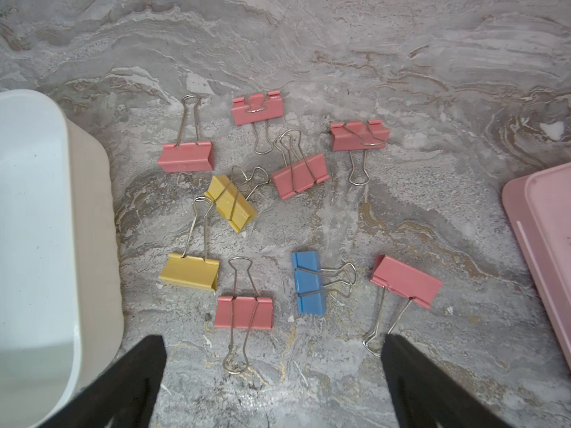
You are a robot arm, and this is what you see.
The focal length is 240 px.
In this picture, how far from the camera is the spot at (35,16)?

In this image, the depth of the spot at (35,16) is roughly 27.3cm.

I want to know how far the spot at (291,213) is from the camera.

Looking through the camera, the spot at (291,213) is about 23.9cm away.

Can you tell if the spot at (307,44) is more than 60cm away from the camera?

Nope

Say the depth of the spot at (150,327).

Measured from the camera, the spot at (150,327) is 22.5cm away.

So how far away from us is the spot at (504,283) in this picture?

The photo places the spot at (504,283) at a depth of 22.8cm.

